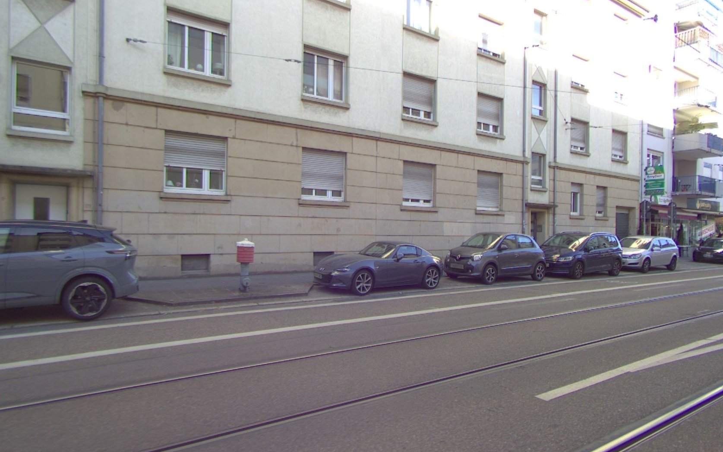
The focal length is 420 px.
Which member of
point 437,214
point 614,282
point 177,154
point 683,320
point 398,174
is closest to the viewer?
point 683,320

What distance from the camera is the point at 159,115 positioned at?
11.2 meters

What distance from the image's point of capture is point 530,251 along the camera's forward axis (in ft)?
46.7

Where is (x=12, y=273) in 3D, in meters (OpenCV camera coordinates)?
(-5.47, 0.71, 6.49)

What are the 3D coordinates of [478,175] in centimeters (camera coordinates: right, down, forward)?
(508, -212, 1878)

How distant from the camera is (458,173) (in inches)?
700

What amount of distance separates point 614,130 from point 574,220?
23.2 ft

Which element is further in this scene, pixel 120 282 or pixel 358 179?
pixel 358 179

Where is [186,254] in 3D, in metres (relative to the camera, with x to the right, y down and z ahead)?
(-4.91, 0.75, 11.76)

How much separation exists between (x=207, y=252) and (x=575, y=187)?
64.4ft

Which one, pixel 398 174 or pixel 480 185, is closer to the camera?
pixel 398 174

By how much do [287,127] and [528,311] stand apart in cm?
893

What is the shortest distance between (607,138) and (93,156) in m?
25.5

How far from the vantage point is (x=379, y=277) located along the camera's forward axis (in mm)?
10698

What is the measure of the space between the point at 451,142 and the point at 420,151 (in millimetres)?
1658

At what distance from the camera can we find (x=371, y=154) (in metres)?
15.2

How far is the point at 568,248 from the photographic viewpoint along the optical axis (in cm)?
1544

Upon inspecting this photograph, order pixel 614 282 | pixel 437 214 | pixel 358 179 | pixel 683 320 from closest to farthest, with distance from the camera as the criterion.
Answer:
pixel 683 320 < pixel 614 282 < pixel 358 179 < pixel 437 214

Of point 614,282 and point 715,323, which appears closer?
point 715,323

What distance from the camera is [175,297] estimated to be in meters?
8.47

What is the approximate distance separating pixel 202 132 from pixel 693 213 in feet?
122

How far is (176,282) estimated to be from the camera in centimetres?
1029

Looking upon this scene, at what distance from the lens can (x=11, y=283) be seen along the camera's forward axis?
646 cm
